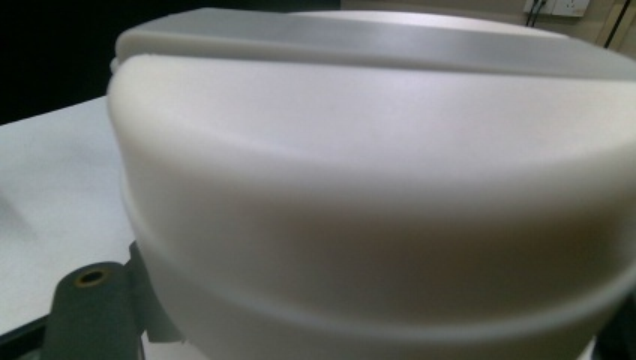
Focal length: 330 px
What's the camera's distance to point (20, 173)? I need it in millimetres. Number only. 289
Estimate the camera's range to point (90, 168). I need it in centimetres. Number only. 29.2
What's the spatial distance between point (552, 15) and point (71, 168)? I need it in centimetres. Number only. 141.0
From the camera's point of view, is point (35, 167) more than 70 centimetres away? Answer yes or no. no
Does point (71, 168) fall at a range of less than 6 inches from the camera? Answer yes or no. no
